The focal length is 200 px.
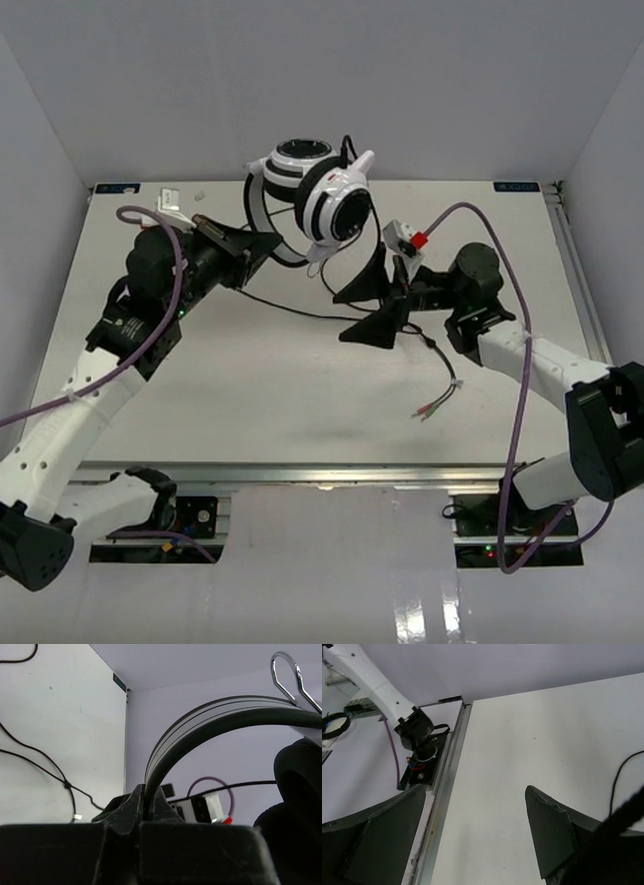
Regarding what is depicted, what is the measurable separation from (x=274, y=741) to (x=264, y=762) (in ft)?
0.278

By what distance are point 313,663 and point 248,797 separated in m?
0.537

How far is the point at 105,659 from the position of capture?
0.702 meters

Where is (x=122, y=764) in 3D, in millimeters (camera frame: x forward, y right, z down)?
(819, -143, -7)

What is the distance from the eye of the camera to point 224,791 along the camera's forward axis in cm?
75.4

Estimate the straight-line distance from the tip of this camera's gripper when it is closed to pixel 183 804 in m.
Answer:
0.173

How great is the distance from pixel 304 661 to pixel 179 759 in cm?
87.2

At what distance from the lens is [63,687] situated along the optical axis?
0.523 metres

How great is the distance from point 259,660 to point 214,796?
2.173 feet

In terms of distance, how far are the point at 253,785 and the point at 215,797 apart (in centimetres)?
51.5

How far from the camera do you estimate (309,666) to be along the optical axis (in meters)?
0.714

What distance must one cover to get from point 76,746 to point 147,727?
15.40 inches

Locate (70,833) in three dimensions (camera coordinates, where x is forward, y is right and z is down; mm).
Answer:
(33, -15, 12)

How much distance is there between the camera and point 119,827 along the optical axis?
0.233 feet

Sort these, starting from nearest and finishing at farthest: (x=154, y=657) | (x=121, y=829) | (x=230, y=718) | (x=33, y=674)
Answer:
1. (x=121, y=829)
2. (x=230, y=718)
3. (x=33, y=674)
4. (x=154, y=657)

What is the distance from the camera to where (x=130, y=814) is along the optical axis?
8.8cm

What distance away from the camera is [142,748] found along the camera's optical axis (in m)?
0.888

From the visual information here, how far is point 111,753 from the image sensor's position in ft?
2.440

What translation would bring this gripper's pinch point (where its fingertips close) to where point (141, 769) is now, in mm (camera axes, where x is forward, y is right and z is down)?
(729, -64, -4)

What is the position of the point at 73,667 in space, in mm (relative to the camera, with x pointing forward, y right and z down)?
(561, -240, -283)

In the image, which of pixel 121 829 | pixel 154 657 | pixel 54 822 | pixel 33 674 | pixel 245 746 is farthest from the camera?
pixel 245 746

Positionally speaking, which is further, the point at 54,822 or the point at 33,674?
the point at 54,822

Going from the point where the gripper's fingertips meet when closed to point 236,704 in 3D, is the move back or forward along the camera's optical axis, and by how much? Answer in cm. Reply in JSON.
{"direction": "back", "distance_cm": 3.7}

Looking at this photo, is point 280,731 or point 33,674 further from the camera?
point 280,731

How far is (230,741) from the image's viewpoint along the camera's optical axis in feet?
2.547

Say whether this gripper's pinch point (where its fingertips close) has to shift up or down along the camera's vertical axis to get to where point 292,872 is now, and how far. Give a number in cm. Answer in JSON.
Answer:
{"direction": "down", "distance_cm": 6.6}

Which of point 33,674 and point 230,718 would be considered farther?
point 33,674
